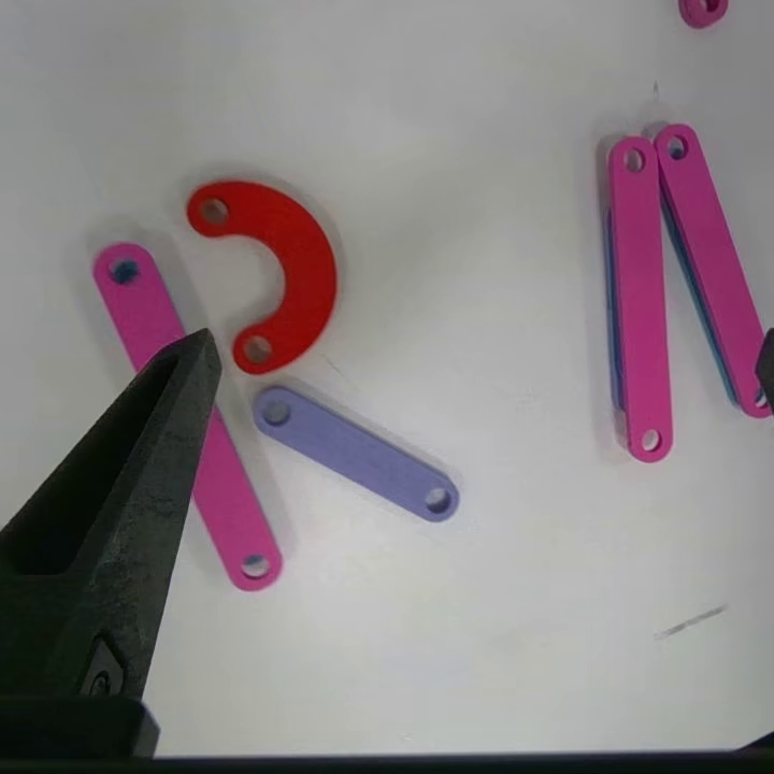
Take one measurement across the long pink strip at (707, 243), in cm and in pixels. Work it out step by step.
Physical span ≈ 13.0 cm
Endpoints: (668, 127), (766, 416)
Apparent span = √((766 - 668)² + (416 - 127)²) = 305 px
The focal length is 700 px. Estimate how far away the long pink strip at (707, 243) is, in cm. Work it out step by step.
Depth = focal length · physical span / apparent span = 700 · 13.0 / 305 = 29.8 cm
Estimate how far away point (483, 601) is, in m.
0.287
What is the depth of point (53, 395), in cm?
23.8
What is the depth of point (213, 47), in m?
0.238
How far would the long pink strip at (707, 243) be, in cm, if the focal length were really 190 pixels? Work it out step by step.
Depth = focal length · physical span / apparent span = 190 · 13.0 / 305 = 8.1 cm
